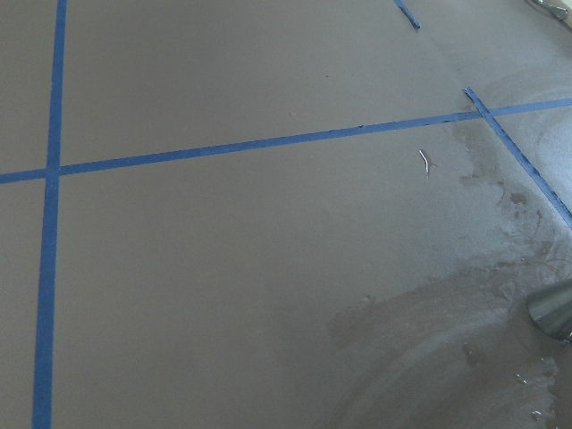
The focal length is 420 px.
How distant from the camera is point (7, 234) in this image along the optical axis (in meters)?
0.293

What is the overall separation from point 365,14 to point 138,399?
1.572 feet

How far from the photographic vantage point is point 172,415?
0.237 m

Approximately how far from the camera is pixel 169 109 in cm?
38.0

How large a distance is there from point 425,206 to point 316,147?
4.20 inches

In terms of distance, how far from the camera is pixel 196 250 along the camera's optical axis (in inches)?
11.78

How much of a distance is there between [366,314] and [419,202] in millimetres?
113

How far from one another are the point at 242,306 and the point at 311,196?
0.357 feet

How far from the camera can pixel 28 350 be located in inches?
9.82

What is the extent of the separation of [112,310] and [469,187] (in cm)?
29.7

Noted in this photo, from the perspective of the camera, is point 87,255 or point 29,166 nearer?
point 87,255

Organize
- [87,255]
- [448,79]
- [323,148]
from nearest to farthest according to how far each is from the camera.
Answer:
[87,255] < [323,148] < [448,79]

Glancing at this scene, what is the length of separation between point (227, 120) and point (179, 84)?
68mm

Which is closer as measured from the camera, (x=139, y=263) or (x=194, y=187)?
(x=139, y=263)

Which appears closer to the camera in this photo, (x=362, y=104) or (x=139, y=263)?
(x=139, y=263)

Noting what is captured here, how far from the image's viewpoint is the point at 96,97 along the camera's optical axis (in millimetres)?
381

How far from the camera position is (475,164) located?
374 millimetres

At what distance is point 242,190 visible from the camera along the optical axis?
0.334 m

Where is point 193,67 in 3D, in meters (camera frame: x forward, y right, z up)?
(0.419, -0.094, 0.151)

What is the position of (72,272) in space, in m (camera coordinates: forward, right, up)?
(0.281, -0.145, -0.037)

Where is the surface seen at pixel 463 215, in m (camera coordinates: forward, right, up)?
(0.339, 0.144, 0.001)

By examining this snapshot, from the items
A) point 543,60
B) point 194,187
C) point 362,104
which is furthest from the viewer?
point 543,60

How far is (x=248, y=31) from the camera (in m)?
0.464
